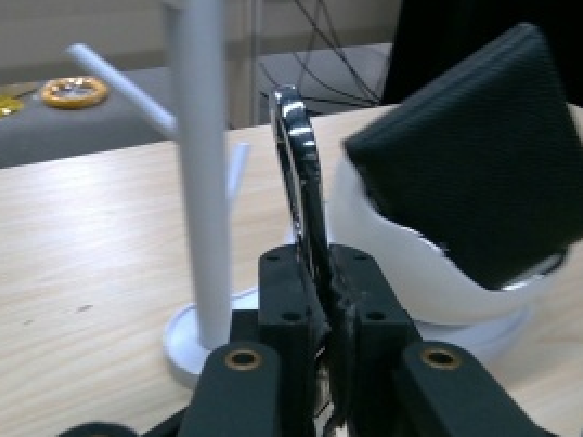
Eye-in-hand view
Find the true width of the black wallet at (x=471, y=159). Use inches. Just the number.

3.6

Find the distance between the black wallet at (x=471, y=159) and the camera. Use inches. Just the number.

8.7

